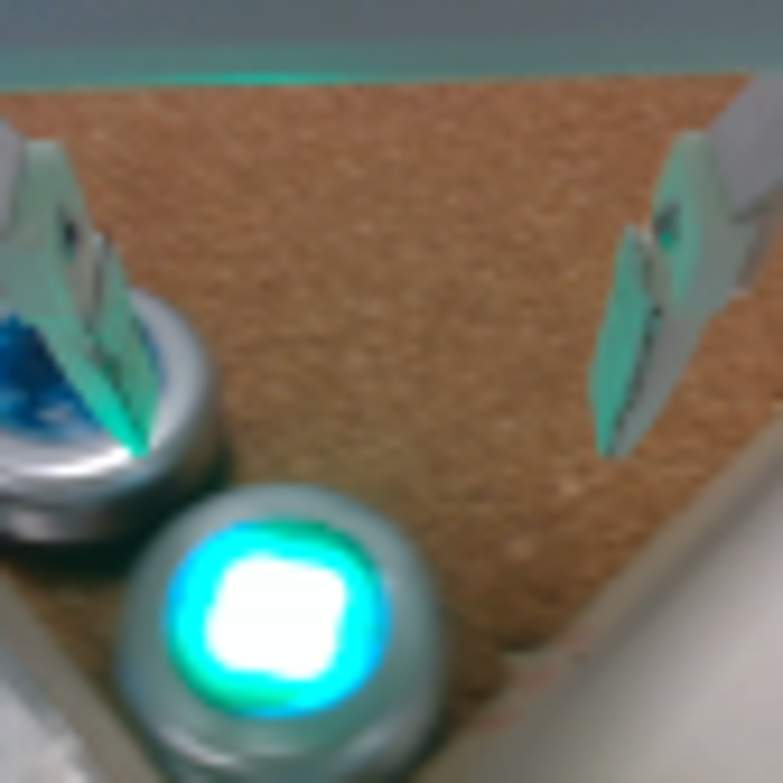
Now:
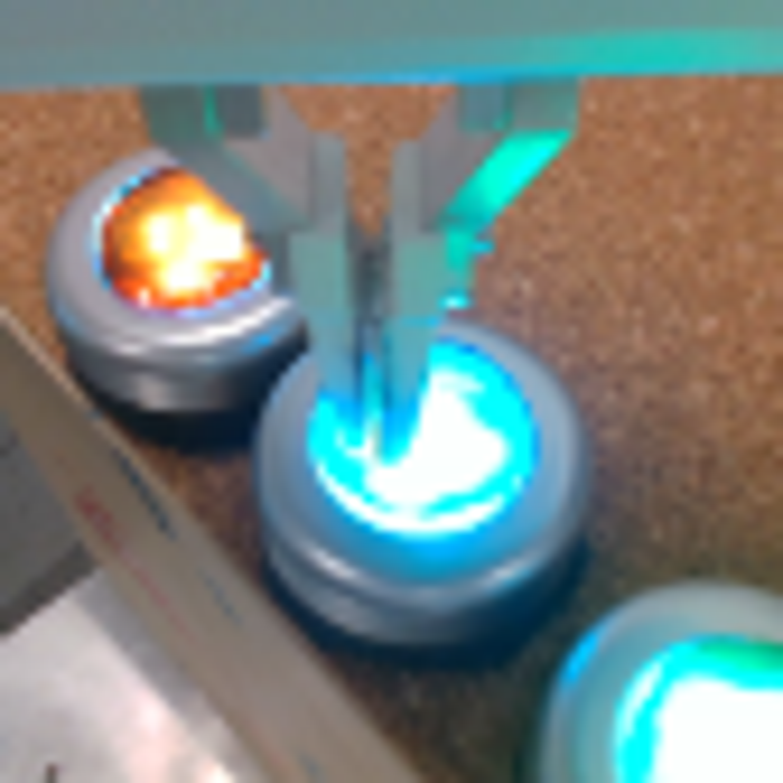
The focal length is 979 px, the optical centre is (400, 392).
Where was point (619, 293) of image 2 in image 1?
[308, 282]
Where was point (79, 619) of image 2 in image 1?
out of view
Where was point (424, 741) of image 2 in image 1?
[67, 628]
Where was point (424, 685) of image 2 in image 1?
[77, 585]
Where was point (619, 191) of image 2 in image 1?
[325, 202]
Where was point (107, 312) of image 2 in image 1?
out of view
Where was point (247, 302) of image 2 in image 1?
out of view
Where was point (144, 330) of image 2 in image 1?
out of view
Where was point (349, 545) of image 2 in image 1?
out of view
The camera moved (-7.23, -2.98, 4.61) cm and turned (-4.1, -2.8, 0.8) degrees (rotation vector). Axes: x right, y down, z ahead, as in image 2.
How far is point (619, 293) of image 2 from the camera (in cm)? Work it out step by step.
Same point in image 1: (308, 282)
Lens distortion: small
Without the rotation = (308, 282) rotated by (4.1, 2.8, -0.8) degrees = (353, 212)
Parallax in x = 353 − 619 = -266 px
Pixels from centre = 353 − 400 = -47 px
Depth = (focal length × move right − pixels from centre × move ahead) ÷ parallax = (979 × (-7.23) − (-47) × 4.61) ÷ (-266) = (-7078.17 − (-216.67)) ÷ (-266) = -6861.5 ÷ (-266) = 25.8 cm
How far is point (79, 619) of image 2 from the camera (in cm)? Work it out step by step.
Same point in image 1: out of view, so can't triangulate
Depth by eye ≈ 69.2 cm
